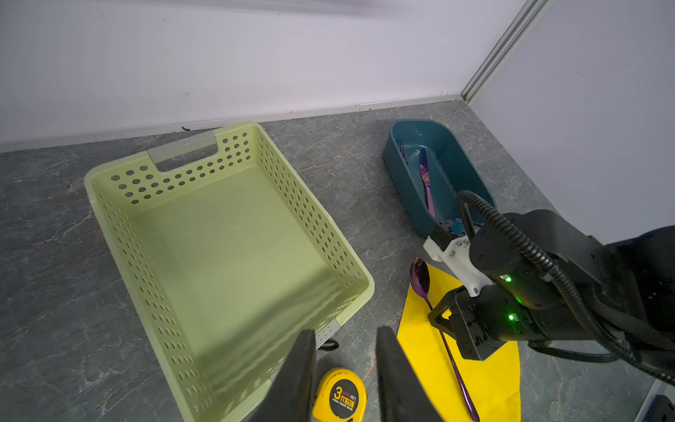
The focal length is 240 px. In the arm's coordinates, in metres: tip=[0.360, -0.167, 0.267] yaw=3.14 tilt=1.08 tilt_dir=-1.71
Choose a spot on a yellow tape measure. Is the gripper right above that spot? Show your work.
Yellow tape measure: at (341, 394)
Going straight down, the gripper lands at: (289, 369)
Error right in the picture ≈ 0.059 m
Error up in the picture ≈ -0.024 m
Picture right, in the arm's axes = (cos(yaw), sin(yaw)) = (cos(3.14), sin(3.14)) = (-1.000, 0.002)
Picture up, in the arm's axes = (-sin(yaw), cos(yaw)) = (-0.002, -1.000)
Move = error right × picture right + error up × picture up = 0.059 × (-1.000, 0.002) + (-0.024) × (-0.002, -1.000) = (-0.059, 0.024) m
New position = tip + move = (0.360, -0.167) + (-0.059, 0.024) = (0.301, -0.143) m
Length of the move = √((-0.059)² + 0.024²) = 0.064 m
Lined up (within 0.02 m)? 0.064 ≥ 0.02, so no
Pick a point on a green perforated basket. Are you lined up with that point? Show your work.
Green perforated basket: at (240, 266)
Going straight down, the gripper lands at: (289, 369)
Error right in the picture ≈ -0.083 m
Error up in the picture ≈ 0.116 m
Picture right, in the arm's axes = (cos(yaw), sin(yaw)) = (cos(3.14), sin(3.14)) = (-1.000, 0.002)
Picture up, in the arm's axes = (-sin(yaw), cos(yaw)) = (-0.002, -1.000)
Move = error right × picture right + error up × picture up = -0.083 × (-1.000, 0.002) + 0.116 × (-0.002, -1.000) = (0.083, -0.116) m
New position = tip + move = (0.360, -0.167) + (0.083, -0.116) = (0.443, -0.283) m
Length of the move = √(0.083² + (-0.116)²) = 0.143 m
Lined up (within 0.02 m)? 0.143 ≥ 0.02, so no
